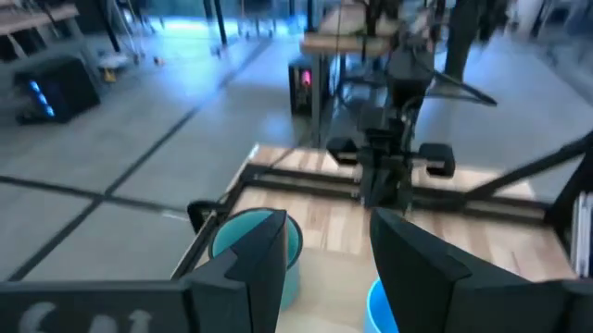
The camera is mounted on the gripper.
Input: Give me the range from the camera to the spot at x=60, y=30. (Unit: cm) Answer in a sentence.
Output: The spot at x=60, y=30 sits about 291 centimeters away.
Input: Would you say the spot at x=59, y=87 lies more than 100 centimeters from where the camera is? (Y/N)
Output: Y
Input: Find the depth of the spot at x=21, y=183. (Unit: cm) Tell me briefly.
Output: Roughly 216 centimeters.
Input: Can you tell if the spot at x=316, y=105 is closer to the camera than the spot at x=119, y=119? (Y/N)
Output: Y
